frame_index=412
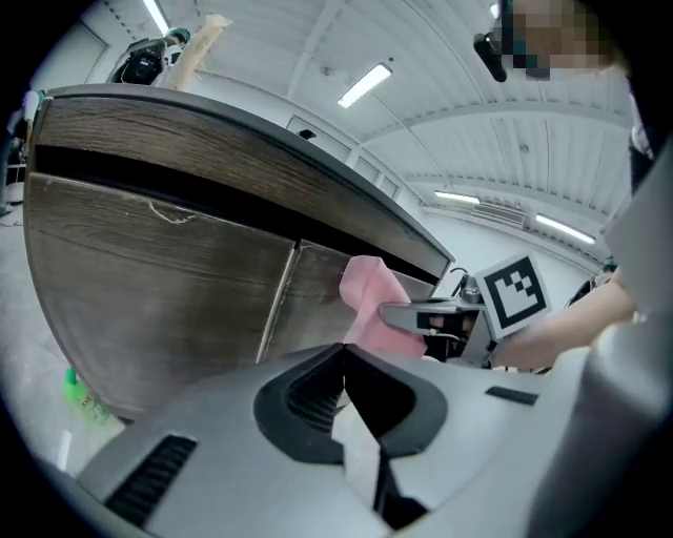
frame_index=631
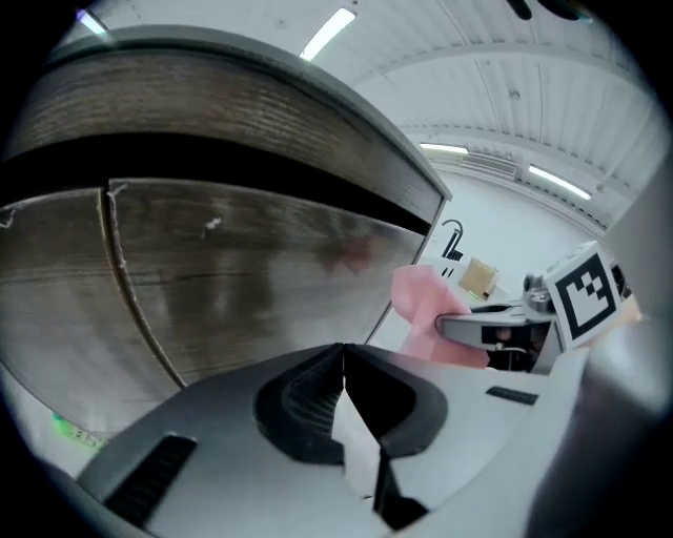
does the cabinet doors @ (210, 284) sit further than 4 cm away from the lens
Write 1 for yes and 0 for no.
1
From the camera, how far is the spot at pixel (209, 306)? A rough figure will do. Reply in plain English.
The depth at the spot at pixel (209, 306) is 11 cm.
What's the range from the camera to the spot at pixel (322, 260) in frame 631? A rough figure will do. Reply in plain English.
Relative to the camera, the spot at pixel (322, 260) in frame 631 sits at a depth of 16 cm.
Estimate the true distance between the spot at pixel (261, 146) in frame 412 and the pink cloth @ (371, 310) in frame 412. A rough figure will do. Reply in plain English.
Taking depth into account, the spot at pixel (261, 146) in frame 412 and the pink cloth @ (371, 310) in frame 412 are 23 cm apart.
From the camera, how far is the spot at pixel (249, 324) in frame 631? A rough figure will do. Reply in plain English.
From where the picture was taken, the spot at pixel (249, 324) in frame 631 is about 15 cm away.
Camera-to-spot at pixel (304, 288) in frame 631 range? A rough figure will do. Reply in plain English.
The distance from the camera to the spot at pixel (304, 288) in frame 631 is 16 cm.
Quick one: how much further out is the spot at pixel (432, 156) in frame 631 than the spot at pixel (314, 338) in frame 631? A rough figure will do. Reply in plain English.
The depth offset of the spot at pixel (432, 156) in frame 631 relative to the spot at pixel (314, 338) in frame 631 is 330 cm.
